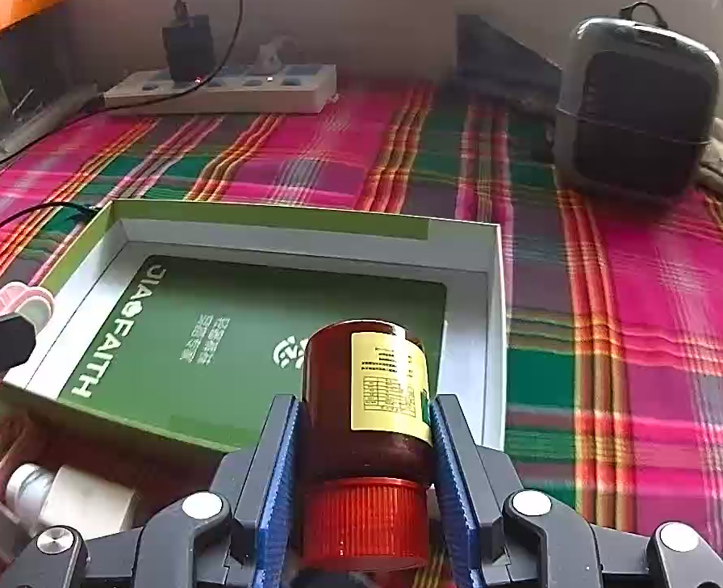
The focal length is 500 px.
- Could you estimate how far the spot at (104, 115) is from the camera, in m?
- The camera is 0.497 m from the spot at (104, 115).
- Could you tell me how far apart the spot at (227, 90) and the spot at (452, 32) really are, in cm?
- That's roughly 24.1 cm.
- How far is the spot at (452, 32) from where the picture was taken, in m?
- I'd say 0.467 m.
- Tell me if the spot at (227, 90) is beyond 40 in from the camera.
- nope
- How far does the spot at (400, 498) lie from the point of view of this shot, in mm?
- Depth: 96 mm.
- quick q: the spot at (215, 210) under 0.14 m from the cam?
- nope
